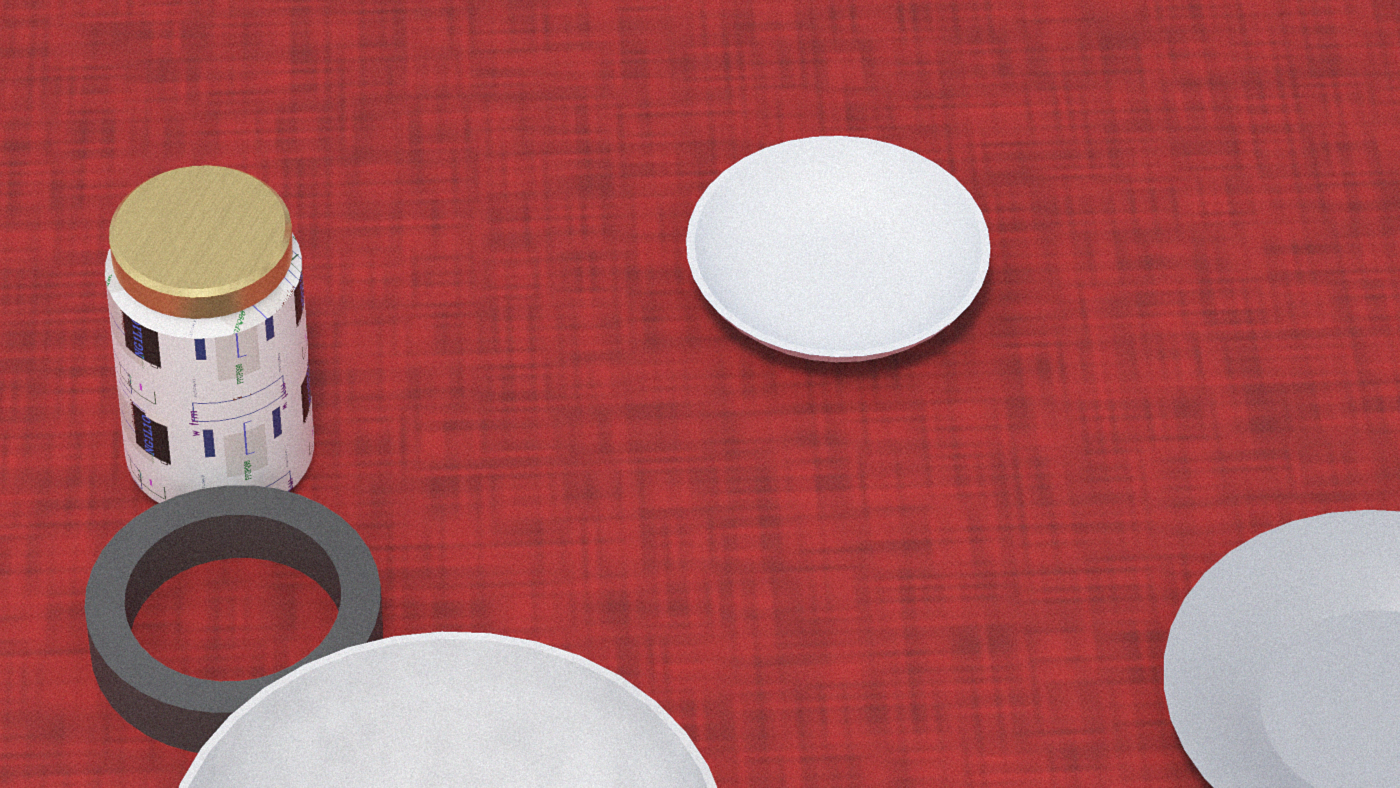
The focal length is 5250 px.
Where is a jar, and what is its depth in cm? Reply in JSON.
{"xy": [209, 334], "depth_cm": 181.9}
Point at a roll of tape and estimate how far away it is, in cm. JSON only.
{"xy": [200, 541], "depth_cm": 187.4}
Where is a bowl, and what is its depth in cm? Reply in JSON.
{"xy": [838, 248], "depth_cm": 198.4}
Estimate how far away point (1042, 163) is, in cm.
202.1
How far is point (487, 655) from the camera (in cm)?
177.1
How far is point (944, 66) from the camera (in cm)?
205.5
